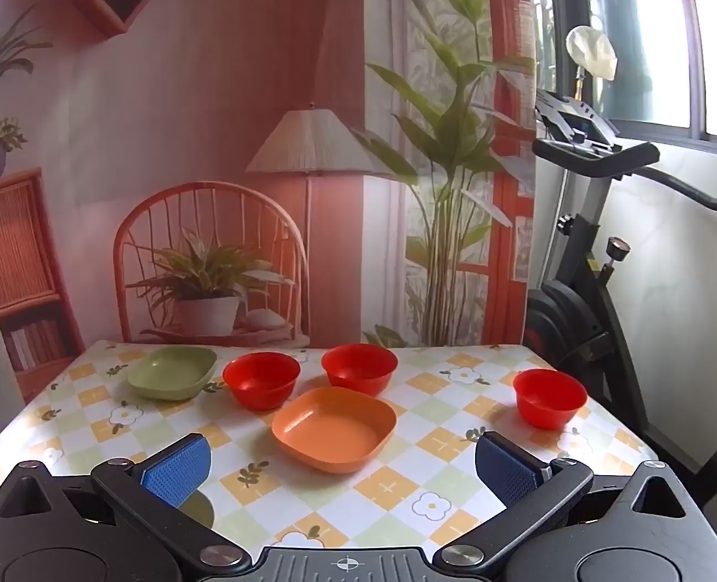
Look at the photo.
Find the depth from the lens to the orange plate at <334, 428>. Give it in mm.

551 millimeters

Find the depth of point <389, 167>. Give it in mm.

817 millimeters

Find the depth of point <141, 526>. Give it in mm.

58 millimeters

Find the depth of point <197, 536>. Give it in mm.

56 millimeters

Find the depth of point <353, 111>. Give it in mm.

760 millimeters

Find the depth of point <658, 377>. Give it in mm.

908 millimeters

